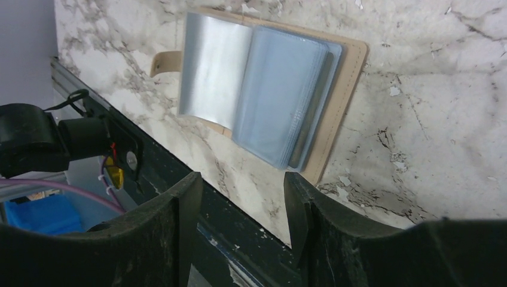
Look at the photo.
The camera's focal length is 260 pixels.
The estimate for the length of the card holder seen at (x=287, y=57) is 94 millimetres.
